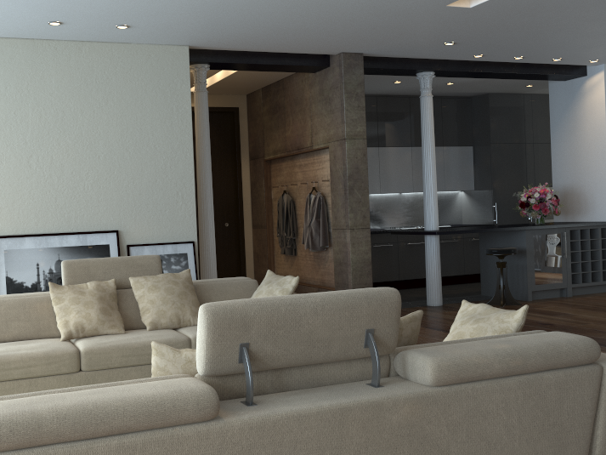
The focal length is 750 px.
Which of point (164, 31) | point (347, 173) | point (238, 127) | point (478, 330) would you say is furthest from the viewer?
point (238, 127)

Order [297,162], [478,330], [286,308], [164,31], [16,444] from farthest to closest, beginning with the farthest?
[297,162] > [164,31] > [478,330] > [286,308] > [16,444]

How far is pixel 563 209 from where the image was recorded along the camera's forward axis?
10.9m

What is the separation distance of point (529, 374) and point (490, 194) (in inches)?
378

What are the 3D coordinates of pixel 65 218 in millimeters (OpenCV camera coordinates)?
(-2296, -90, 7135)

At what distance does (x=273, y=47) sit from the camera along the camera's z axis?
798 centimetres

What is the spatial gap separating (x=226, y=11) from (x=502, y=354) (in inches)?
177

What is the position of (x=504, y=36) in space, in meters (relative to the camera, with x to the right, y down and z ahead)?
(2.11, -2.02, 8.10)

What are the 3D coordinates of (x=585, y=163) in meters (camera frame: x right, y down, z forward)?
(3.81, -0.86, 10.49)

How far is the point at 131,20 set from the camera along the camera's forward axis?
658 centimetres

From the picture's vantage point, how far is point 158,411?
2.30m

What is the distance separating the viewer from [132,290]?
5882 mm

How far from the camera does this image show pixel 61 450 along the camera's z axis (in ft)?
7.14

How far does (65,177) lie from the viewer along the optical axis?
23.4 feet

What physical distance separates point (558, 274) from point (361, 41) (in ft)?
13.6

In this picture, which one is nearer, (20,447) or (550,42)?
(20,447)

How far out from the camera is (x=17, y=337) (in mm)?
5365

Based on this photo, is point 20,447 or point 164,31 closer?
point 20,447

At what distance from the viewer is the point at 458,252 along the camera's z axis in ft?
39.0

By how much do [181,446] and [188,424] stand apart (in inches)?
2.7

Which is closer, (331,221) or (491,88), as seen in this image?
(331,221)

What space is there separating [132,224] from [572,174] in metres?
6.37

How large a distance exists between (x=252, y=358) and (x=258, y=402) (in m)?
0.15
